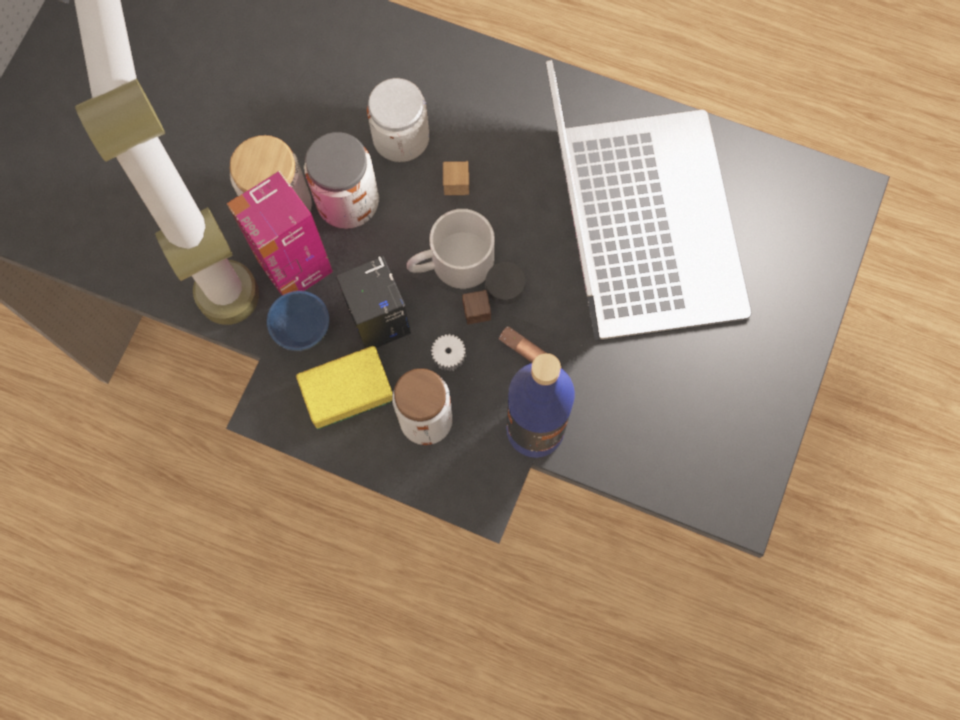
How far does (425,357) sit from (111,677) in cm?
114.5

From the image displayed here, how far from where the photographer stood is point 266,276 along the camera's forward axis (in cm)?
157.6

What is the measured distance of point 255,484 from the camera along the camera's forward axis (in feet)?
7.724

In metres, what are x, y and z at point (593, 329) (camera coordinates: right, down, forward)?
(0.146, -0.039, 1.489)

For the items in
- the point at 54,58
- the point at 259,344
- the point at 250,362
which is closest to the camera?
the point at 259,344

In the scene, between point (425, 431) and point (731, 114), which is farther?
point (731, 114)

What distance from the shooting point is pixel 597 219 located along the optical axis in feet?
5.186

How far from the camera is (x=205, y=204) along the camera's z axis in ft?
5.270

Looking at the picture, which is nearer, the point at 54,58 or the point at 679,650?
the point at 54,58

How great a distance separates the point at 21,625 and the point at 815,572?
1.574 m

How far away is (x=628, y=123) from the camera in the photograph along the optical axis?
1.621m

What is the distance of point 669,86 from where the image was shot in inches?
102.05

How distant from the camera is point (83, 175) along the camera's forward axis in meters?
1.620

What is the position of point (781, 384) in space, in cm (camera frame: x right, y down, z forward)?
(39.9, 3.2, 152.8)

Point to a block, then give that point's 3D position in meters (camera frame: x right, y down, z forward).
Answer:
(456, 178), at (-0.032, -0.248, 1.577)

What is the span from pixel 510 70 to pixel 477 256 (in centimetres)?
29.0

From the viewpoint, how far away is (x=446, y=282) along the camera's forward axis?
5.138 feet

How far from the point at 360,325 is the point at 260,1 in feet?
1.884
